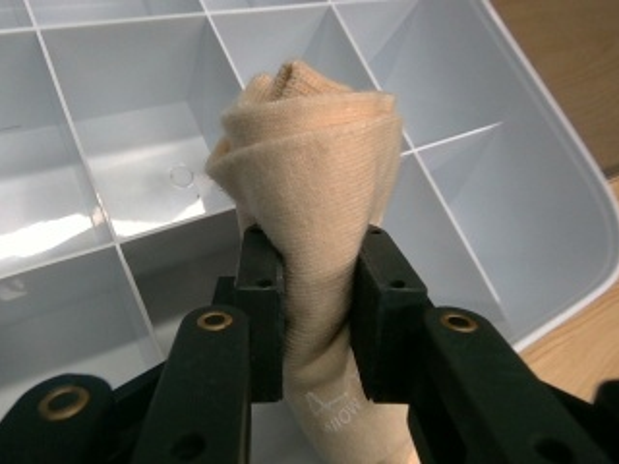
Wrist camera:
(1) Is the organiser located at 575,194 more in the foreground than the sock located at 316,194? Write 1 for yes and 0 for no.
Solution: 0
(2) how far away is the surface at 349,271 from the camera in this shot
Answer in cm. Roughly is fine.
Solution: 9 cm
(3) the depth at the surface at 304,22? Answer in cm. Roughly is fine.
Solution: 19 cm
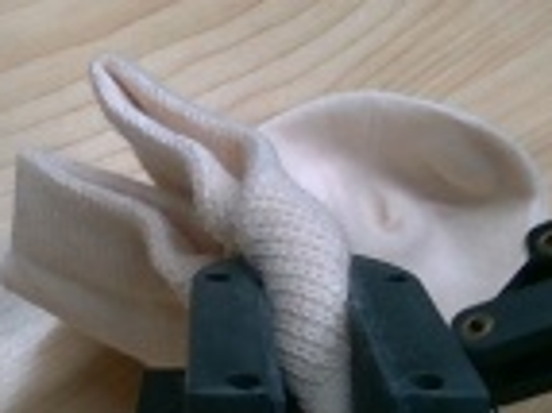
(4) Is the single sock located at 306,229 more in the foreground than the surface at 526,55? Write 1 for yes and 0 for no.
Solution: 1
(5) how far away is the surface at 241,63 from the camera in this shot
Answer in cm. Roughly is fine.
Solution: 25 cm
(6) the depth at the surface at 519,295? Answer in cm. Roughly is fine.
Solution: 15 cm
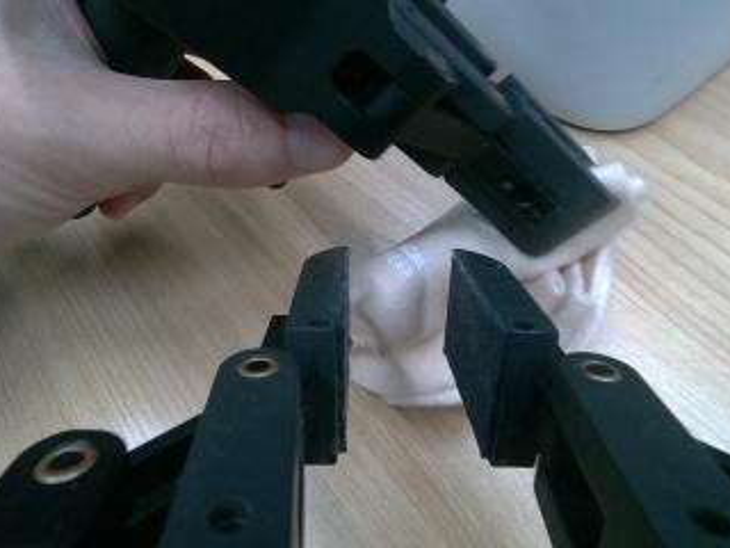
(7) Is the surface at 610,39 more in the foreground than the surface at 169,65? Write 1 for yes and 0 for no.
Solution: 0
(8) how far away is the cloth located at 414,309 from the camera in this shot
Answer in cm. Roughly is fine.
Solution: 10 cm
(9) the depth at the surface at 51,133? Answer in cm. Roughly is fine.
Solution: 9 cm
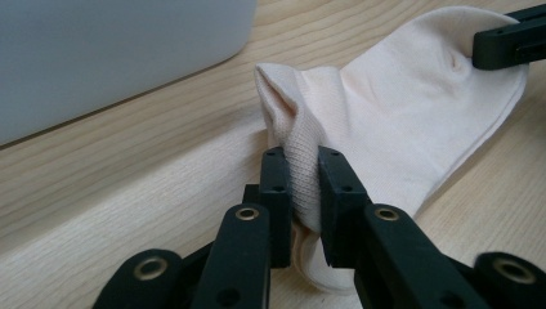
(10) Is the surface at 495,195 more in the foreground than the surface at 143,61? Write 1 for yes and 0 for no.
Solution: 0
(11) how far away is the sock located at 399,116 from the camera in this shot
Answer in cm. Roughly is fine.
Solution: 14 cm
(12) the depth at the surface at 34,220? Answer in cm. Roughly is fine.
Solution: 11 cm
